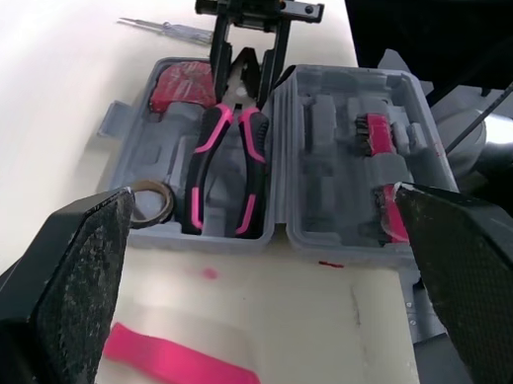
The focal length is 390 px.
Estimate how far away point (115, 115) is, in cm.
32.6
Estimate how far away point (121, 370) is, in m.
0.203
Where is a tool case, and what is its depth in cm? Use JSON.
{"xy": [323, 184], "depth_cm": 28.2}
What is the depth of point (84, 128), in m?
0.336
